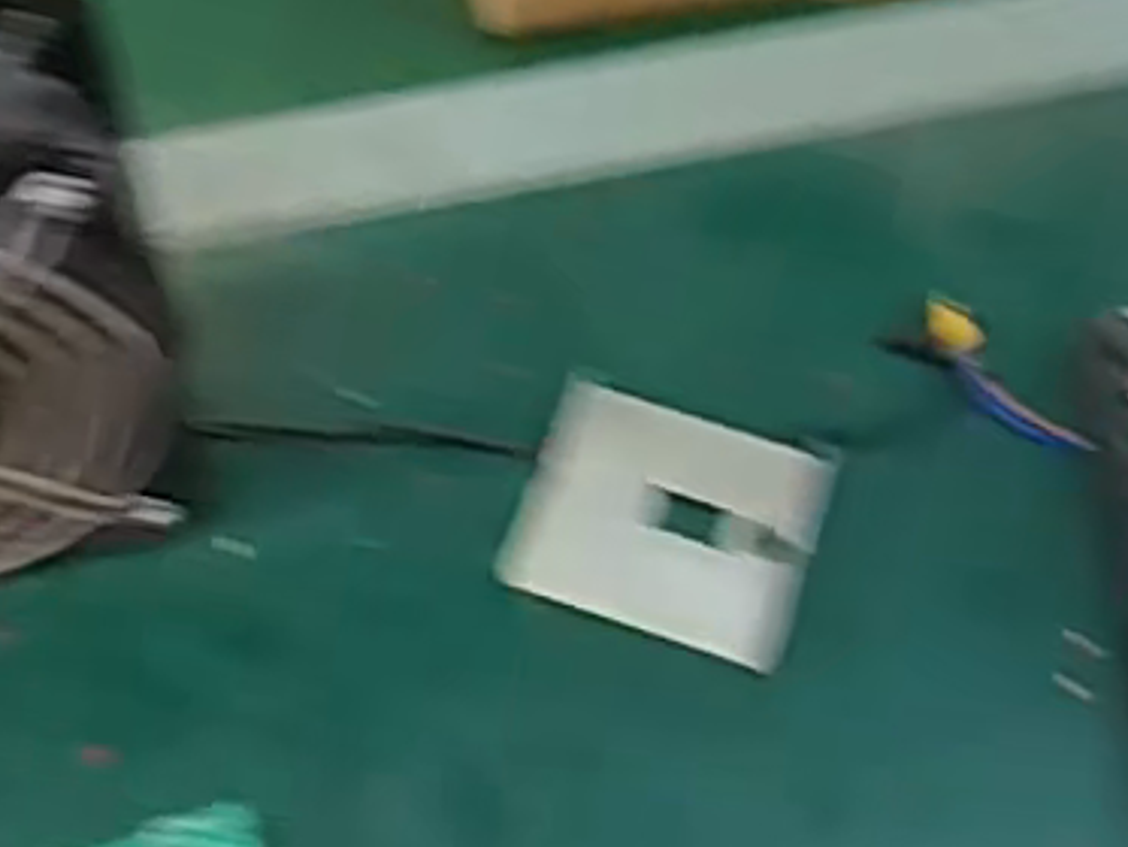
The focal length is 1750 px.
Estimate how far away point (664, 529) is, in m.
0.45
